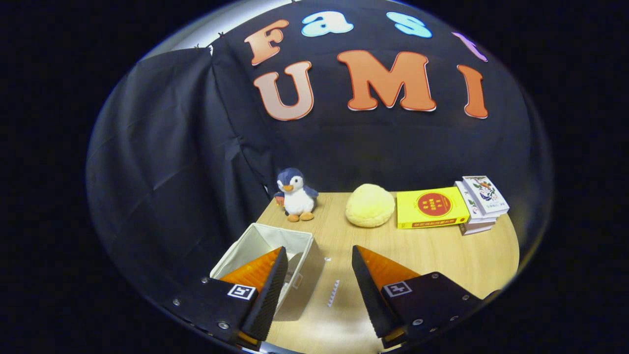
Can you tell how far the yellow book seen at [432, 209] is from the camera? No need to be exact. Around 45 cm
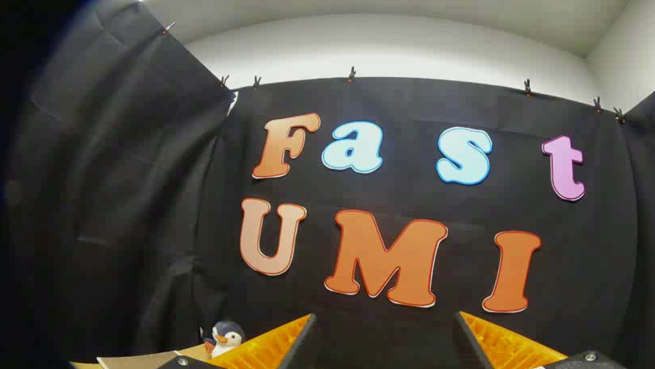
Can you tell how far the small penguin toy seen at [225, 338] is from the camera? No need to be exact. Around 60 cm
